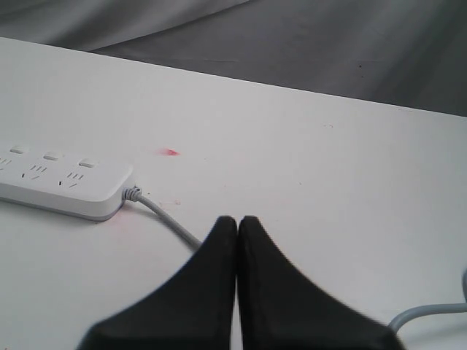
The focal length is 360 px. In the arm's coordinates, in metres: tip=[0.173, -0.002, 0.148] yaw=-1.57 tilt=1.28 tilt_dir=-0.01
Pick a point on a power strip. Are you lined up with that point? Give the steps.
Power strip: at (66, 182)
Spot straight below the gripper: below the image
Error right in the image ≈ -0.160 m
Error up in the image ≈ 0.203 m
Image right, in the arm's axes = (cos(yaw), sin(yaw)) = (cos(-1.57), sin(-1.57)) = (0.001, -1.000)
Image up, in the arm's axes = (-sin(yaw), cos(yaw)) = (1.000, 0.001)
Move = error right · image right + error up · image up = -0.160 · (0.001, -1.000) + 0.203 · (1.000, 0.001) = (0.203, 0.160) m
New position = tip + move = (0.173, -0.002) + (0.203, 0.160) = (0.376, 0.158) m
Distance to move = √(0.203² + 0.160²) = 0.258 m
Lined up (within 0.02 m)? 0.258 ≥ 0.02, so no
